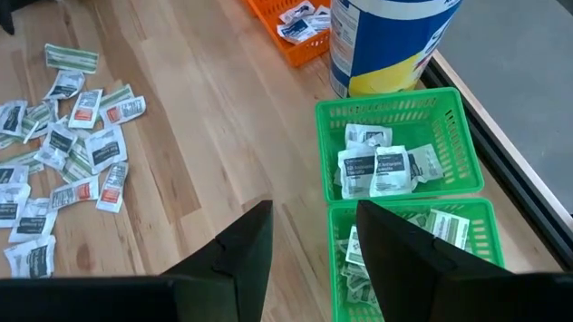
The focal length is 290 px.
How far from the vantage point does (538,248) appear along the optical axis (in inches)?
11.86

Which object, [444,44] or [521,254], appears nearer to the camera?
[521,254]

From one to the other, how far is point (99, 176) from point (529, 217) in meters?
0.509

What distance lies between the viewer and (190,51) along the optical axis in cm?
42.6

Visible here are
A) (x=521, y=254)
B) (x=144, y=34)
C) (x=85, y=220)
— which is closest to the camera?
(x=521, y=254)

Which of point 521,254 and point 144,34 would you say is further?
point 144,34

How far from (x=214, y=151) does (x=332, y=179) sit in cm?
15.3

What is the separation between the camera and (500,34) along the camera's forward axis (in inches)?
52.21

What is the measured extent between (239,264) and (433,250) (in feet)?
0.143

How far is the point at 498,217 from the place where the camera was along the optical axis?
0.315 meters

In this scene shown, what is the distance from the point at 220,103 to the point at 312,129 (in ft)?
0.423

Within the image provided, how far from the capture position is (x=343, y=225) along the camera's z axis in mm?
303

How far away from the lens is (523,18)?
4.384 ft

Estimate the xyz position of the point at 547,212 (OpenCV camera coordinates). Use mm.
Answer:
(271, 54, 297)

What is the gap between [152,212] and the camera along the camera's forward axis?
36.0cm

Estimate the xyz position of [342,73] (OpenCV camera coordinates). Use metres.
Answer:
(0.061, -0.094, 0.316)

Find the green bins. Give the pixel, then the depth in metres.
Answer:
[401,161], 0.324 metres

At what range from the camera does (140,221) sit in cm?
35.8
